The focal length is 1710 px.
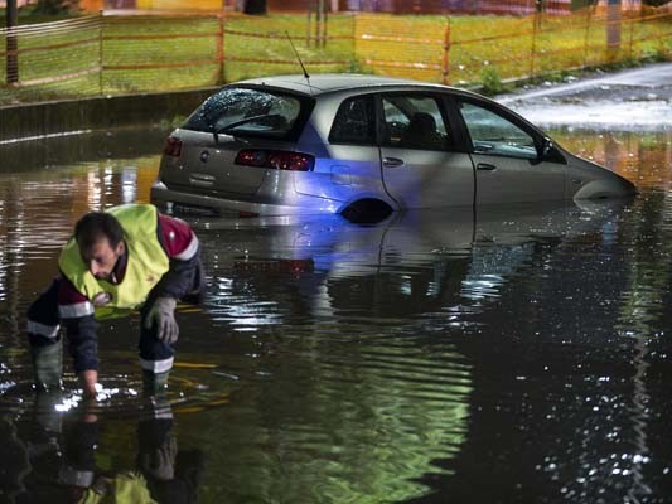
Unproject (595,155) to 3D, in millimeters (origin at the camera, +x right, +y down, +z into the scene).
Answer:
(3187, -1183, 20939)

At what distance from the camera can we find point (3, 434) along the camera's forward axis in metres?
7.37

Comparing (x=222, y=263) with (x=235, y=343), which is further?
(x=222, y=263)

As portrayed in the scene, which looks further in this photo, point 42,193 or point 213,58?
point 213,58

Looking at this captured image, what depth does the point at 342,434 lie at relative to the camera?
24.3ft

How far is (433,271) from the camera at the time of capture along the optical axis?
12.0m

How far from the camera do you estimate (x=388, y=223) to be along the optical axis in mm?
14250

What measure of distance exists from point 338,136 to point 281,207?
77cm

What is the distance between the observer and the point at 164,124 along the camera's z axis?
80.5ft

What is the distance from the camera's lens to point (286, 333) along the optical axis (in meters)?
9.70

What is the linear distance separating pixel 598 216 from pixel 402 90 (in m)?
2.28

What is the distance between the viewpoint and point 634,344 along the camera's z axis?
376 inches

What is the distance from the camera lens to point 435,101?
14.4 metres

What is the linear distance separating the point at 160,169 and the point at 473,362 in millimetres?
5619

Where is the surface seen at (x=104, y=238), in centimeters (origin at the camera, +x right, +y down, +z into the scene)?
(-92, -5, 673)

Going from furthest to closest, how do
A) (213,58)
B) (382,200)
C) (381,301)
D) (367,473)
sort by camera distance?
(213,58) → (382,200) → (381,301) → (367,473)

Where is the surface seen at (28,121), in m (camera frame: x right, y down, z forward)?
(-3.98, -1.69, 22.08)

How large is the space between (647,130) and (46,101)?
8.74 m

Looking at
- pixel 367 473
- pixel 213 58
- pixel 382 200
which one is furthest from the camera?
pixel 213 58

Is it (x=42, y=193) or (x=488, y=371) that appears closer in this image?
(x=488, y=371)

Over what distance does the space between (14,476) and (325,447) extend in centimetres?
131

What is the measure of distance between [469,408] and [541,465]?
996 mm

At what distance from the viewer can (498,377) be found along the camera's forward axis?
863 centimetres
